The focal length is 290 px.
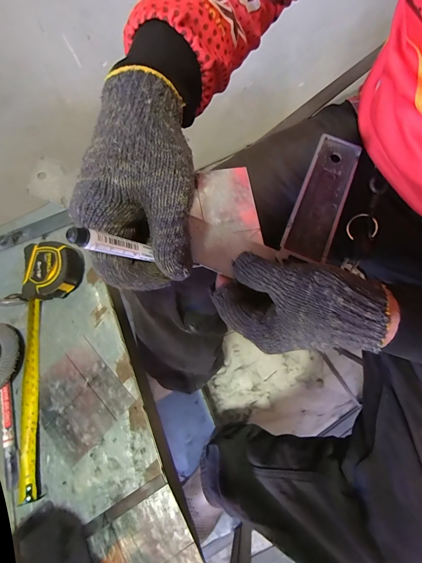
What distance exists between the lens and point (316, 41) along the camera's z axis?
0.799m

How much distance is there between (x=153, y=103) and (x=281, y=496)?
0.468 metres

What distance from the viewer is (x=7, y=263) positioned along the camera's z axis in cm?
42.6

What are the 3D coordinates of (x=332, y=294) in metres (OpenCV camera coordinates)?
(0.091, 0.010, 0.217)

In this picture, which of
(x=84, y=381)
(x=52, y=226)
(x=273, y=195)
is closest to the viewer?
(x=273, y=195)

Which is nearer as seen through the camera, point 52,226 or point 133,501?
point 133,501

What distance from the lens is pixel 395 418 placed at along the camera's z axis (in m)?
0.287

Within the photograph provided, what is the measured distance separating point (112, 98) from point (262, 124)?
0.924 m

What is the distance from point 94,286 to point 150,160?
10.26 inches

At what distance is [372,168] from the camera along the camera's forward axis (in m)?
0.328

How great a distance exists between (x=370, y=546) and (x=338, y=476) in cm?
6.8

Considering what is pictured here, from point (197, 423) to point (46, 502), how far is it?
0.412 m

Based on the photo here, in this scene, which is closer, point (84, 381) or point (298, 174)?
point (298, 174)

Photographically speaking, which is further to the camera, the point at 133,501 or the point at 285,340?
the point at 133,501

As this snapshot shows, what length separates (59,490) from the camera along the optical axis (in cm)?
31.9

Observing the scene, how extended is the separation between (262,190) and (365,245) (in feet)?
0.444

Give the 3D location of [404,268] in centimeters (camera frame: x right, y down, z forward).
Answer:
(21.4, -1.4, 32.3)

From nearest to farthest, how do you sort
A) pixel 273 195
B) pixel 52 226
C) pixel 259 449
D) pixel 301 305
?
1. pixel 301 305
2. pixel 273 195
3. pixel 52 226
4. pixel 259 449

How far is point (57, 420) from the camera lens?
344mm

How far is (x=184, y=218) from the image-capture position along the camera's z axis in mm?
197

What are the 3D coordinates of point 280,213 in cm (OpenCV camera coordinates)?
(7.3, -7.1, 30.4)

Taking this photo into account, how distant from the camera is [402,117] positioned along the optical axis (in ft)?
0.881

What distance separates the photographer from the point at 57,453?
1.090ft
